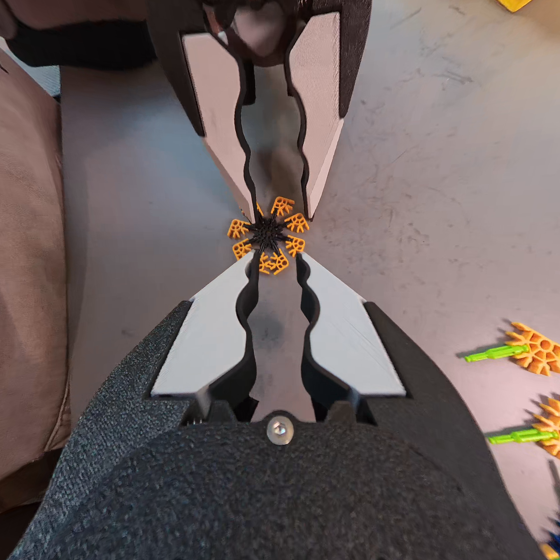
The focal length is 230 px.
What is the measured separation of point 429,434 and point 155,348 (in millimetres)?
79

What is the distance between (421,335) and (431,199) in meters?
0.099

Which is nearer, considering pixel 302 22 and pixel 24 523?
pixel 302 22

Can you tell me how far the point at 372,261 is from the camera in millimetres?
172

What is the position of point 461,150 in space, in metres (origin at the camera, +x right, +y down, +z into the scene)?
(0.134, -0.096, 0.174)

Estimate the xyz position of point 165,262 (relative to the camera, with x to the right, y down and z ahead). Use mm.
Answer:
(-92, -14, 189)

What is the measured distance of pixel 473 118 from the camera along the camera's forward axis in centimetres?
17.6

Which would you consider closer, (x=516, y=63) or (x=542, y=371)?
(x=542, y=371)

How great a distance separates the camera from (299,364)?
16.9 cm

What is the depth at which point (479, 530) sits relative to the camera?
0.129ft

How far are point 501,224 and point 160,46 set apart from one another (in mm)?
230

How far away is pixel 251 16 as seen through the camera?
0.117m

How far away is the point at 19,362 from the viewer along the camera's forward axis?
15.7 centimetres

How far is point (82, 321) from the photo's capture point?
19.0 cm

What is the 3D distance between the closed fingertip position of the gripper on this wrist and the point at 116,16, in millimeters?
241

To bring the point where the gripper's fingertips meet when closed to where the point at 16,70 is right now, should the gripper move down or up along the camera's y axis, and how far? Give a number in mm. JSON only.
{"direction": "up", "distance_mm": 152}

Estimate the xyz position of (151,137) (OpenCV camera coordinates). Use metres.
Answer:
(-0.111, -0.123, 0.203)

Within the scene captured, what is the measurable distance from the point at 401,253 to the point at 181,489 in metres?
0.175

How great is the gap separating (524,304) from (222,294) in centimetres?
19.8

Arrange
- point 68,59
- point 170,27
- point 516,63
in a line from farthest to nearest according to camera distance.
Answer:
point 68,59, point 516,63, point 170,27

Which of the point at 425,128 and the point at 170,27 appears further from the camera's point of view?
the point at 425,128

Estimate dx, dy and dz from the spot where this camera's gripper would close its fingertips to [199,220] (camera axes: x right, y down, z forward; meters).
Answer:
(-0.065, -0.034, 0.037)

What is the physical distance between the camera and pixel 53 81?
0.223 metres

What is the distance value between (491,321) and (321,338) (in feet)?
0.500

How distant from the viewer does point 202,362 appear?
0.233 ft

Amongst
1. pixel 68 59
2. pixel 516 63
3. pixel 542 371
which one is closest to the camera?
pixel 542 371

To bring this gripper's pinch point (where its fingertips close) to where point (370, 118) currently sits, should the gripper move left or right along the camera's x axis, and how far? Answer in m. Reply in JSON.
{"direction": "right", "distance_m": 0.071}
